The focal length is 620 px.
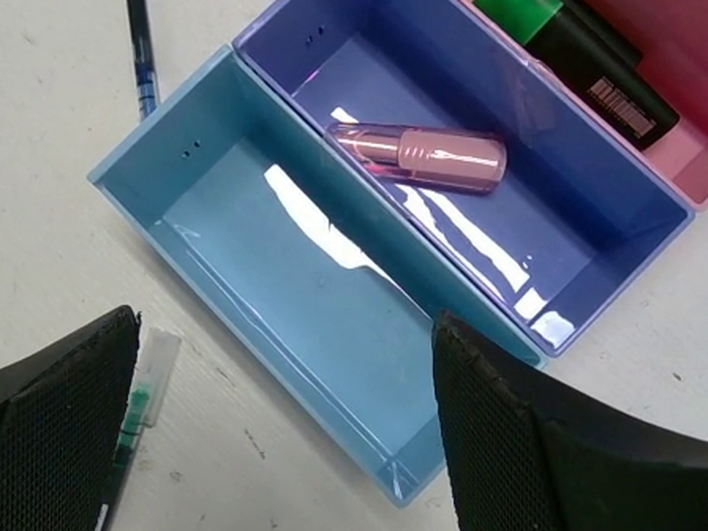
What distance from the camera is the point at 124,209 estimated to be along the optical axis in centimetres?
22.7

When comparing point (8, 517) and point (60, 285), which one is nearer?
point (8, 517)

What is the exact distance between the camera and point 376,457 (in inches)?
10.38

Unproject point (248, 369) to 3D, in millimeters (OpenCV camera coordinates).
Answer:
(-50, 49, 292)

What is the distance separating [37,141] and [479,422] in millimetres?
281

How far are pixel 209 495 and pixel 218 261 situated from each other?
0.109 meters

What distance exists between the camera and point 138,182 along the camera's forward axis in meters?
0.251

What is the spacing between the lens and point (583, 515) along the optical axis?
0.070 m

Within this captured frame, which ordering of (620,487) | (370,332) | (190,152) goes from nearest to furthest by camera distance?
(620,487) < (190,152) < (370,332)

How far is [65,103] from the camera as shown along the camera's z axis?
0.305 meters

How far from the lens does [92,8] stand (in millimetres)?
311

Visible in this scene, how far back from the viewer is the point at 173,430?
0.288m

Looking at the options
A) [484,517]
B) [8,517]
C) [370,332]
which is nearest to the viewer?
[8,517]

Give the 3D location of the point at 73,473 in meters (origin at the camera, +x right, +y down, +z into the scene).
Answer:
(-0.050, 0.037, 0.107)

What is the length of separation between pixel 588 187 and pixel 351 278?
11.0cm

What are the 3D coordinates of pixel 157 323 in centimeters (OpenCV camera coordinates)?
(-9.5, 2.8, 29.4)

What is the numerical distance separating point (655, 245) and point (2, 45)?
0.322 meters

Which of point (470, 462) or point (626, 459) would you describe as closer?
point (626, 459)

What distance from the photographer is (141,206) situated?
26.8 cm

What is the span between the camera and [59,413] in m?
0.100

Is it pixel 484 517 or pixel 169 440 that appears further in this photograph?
pixel 169 440

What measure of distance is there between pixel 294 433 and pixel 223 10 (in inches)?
8.45

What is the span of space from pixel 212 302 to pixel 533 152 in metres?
0.156
